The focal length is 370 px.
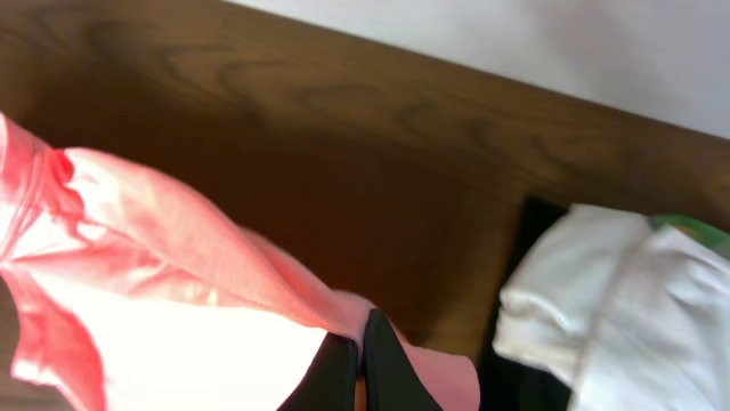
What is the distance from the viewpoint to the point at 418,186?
17.58 inches

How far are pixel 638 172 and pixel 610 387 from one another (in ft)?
0.984

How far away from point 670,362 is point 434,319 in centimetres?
21.2

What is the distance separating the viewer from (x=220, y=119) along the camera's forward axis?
47.5 cm

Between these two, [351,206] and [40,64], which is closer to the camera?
[351,206]

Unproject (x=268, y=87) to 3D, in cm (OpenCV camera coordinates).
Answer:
(-12.1, -15.2, 48.2)

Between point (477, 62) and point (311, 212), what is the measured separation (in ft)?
0.915

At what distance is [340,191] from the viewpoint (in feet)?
1.472

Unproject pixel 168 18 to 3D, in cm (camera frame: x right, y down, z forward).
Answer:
(-26.9, -25.7, 51.0)

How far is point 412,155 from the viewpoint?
45.5 centimetres

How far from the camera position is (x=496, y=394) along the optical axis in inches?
14.08

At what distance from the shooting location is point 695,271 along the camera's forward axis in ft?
0.835

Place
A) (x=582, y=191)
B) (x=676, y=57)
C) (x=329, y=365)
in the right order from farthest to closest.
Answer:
(x=582, y=191) → (x=676, y=57) → (x=329, y=365)

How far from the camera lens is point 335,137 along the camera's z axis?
46.4cm

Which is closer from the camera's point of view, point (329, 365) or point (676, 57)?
point (329, 365)

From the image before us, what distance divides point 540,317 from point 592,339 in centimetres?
3.8

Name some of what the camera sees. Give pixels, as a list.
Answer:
- pink cloth (171, 298)

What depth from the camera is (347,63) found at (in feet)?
1.593
